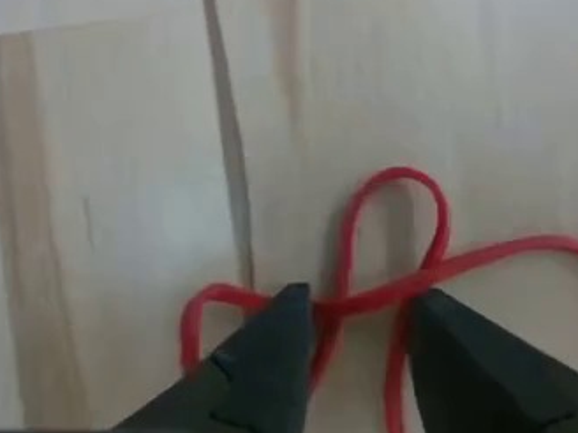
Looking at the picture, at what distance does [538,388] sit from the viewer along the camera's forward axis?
0.07 metres

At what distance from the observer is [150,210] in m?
0.09

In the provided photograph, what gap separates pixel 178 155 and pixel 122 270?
0.062ft

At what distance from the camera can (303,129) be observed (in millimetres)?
86

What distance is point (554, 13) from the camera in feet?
0.28

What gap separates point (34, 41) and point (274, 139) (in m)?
0.04

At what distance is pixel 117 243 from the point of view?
0.09 meters

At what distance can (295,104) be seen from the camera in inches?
3.36

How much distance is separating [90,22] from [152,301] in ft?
0.14

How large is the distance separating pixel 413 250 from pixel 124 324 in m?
0.05

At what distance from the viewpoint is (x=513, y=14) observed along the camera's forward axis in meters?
0.09

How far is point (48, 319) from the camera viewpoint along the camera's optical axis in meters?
0.09

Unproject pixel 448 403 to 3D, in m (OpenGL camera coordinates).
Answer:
(0.024, -0.028, -0.083)

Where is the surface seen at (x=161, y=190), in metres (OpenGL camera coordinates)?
(-0.019, 0.004, -0.086)
